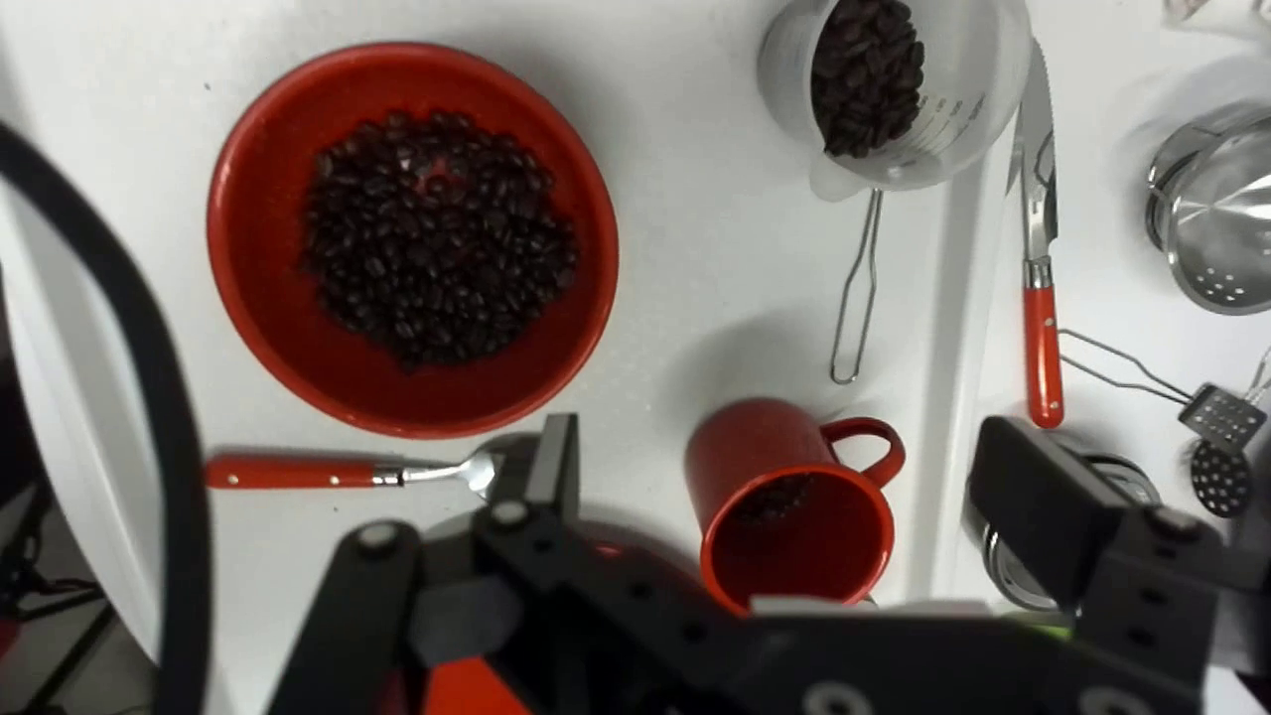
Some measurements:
Could a parallel gripper set to 0.08m close around the red bowl @ x=257, y=257? Yes or no?
No.
how far away is the dark beans @ x=441, y=252 from the camera in this shot
[m] Just the number.
0.346
